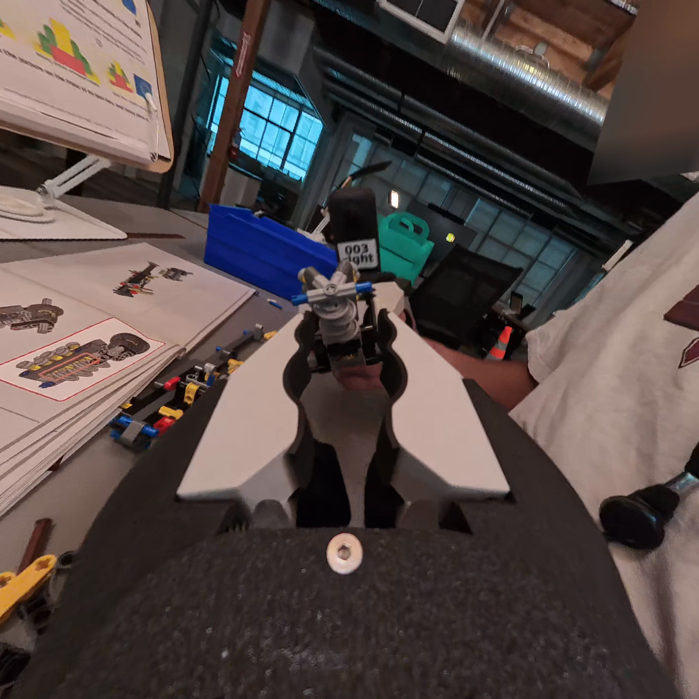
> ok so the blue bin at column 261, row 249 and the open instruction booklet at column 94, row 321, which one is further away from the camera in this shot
the blue bin
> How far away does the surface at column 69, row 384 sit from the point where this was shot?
20.2 centimeters
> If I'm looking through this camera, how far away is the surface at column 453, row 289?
143.8 centimeters
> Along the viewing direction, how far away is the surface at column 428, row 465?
6.8 centimeters
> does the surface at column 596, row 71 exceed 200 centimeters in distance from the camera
yes
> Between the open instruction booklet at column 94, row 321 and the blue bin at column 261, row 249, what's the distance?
32.2 centimeters
